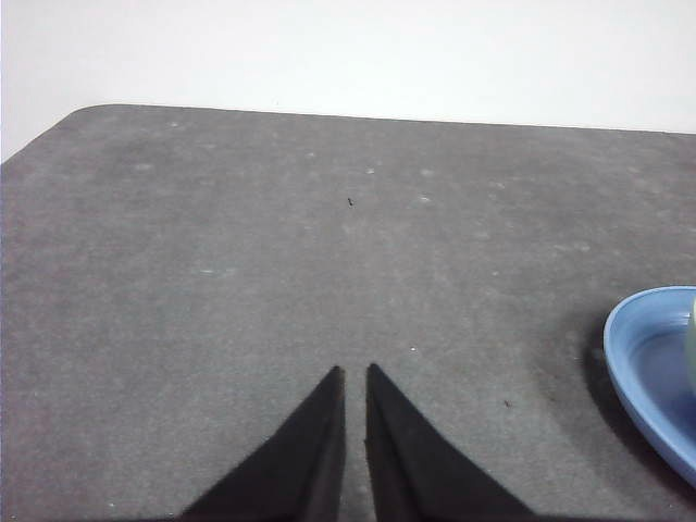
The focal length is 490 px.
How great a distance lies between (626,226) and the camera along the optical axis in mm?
478

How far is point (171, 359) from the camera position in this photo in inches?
11.18

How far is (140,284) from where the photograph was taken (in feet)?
1.118

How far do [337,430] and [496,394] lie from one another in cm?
20.4

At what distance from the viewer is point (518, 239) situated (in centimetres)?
43.9

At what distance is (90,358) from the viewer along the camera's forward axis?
0.919 ft

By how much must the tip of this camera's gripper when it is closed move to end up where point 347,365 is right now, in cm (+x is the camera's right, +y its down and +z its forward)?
(-0.6, 3.2, 16.8)

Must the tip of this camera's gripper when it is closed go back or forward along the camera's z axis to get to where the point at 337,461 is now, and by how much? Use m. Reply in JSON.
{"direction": "back", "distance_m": 0.019}

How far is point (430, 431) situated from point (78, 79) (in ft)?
2.340

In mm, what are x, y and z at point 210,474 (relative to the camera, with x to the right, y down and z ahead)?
(-67, 98, 227)

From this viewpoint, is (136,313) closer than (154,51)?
Yes

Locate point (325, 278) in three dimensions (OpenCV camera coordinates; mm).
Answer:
(-23, 13, 364)

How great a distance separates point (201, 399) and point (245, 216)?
20.4cm

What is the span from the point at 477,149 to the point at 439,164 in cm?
8.5

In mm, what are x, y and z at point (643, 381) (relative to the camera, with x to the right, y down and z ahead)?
(171, 71, 297)

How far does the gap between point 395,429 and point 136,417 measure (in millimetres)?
205

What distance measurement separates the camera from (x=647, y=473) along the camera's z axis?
24.6cm

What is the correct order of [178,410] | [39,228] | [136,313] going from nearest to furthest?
[178,410], [136,313], [39,228]

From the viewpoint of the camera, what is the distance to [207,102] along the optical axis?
66.7cm

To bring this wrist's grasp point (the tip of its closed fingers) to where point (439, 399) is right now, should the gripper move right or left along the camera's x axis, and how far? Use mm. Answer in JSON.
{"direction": "right", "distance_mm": 46}

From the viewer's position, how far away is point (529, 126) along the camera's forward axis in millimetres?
730

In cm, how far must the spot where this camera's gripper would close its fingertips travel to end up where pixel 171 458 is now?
15.3

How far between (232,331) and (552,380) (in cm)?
19.7

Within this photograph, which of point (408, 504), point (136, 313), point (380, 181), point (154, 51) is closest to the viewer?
point (408, 504)

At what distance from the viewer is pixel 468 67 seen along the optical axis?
0.670m

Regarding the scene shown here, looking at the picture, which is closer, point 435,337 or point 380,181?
point 435,337
